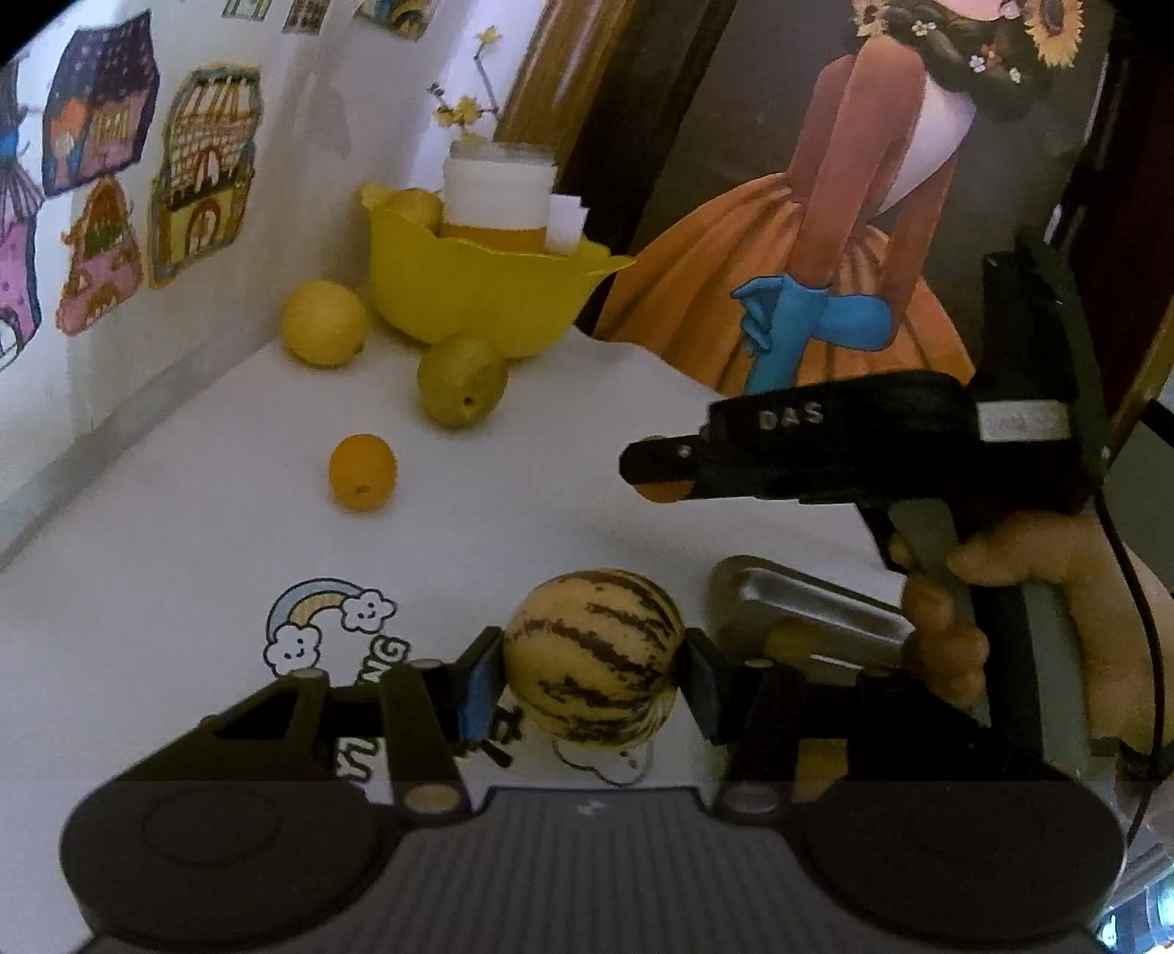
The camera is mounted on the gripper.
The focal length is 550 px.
If the image were flipped left-to-right, on which side of the striped melon would the small orange at (365, 468) be, left or right?
1) right 2) left
1) right

Which direction, right or left in the image, do you nudge the striped melon to move it farther from the small orange at (365, 468)?
1) left 2) right
2) right

If a depth map placed the striped melon at the distance where the yellow fruit at (323, 319) really is, would the mapped distance for the striped melon be too high or too low?
1) too low 2) too high
2) too high

